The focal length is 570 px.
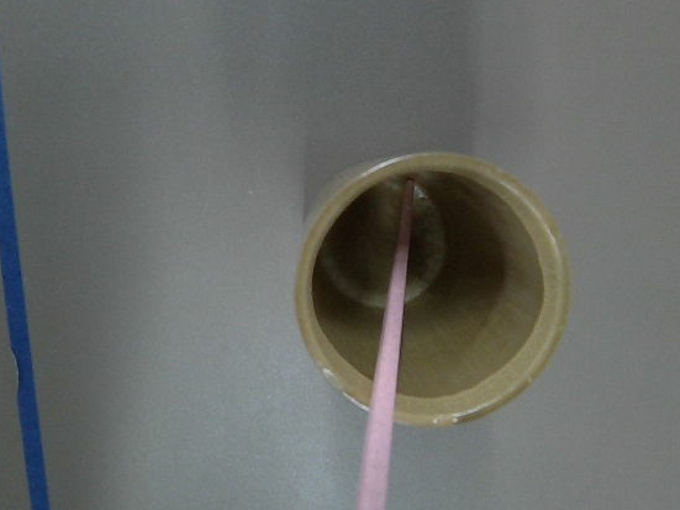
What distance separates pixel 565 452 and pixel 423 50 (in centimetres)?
23.0

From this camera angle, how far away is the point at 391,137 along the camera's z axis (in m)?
0.29

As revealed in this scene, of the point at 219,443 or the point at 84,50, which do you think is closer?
the point at 84,50

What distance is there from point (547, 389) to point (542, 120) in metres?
0.14

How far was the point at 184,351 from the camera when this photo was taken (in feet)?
0.98

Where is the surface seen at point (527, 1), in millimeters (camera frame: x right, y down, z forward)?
(91, -123, 281)

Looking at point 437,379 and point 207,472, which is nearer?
point 437,379

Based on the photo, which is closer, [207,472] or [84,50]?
[84,50]

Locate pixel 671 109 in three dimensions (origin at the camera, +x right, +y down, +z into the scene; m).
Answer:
(0.168, -0.074, 0.293)

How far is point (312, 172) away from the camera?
0.942 feet

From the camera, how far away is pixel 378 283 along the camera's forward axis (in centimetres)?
28.2

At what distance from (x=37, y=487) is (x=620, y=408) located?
322mm

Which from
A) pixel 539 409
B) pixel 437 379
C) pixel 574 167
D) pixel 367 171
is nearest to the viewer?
pixel 367 171

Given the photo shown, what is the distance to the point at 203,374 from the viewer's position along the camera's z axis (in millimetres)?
301

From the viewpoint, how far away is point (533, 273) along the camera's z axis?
18.1 cm

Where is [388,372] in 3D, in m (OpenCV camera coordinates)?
(0.015, 0.036, 0.173)

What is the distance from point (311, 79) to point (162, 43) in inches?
2.89

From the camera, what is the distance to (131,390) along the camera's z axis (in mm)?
300

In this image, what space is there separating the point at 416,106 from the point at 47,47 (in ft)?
0.59

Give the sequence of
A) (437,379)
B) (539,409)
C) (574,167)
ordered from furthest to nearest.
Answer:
(539,409) → (574,167) → (437,379)

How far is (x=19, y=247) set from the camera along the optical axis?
0.934ft

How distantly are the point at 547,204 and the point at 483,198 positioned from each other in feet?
0.39

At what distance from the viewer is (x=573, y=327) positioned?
308 mm
